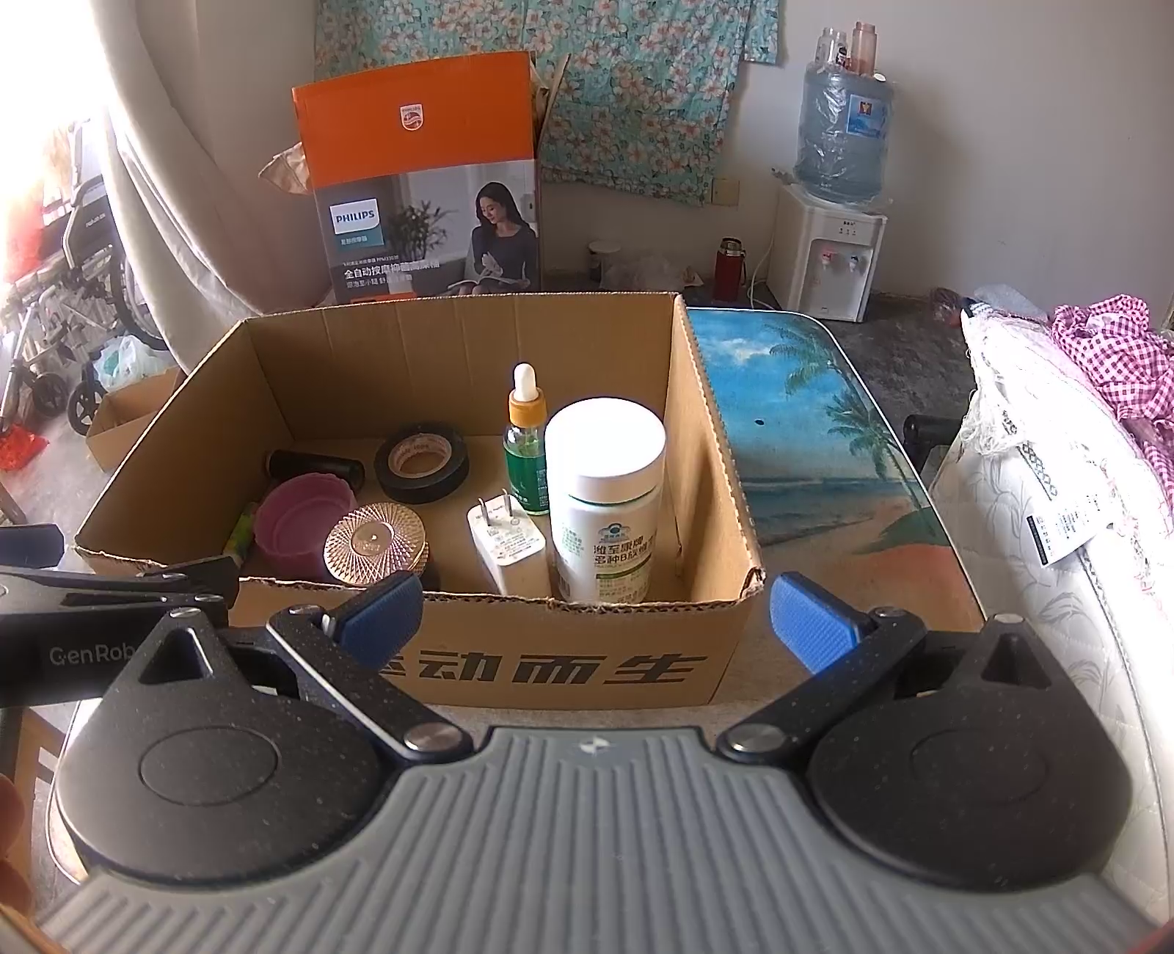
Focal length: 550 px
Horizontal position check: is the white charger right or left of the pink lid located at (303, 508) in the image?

Right

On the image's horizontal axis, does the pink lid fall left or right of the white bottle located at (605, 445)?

Left

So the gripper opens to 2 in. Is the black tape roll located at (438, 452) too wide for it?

Yes

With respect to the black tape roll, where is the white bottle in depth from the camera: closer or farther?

Closer

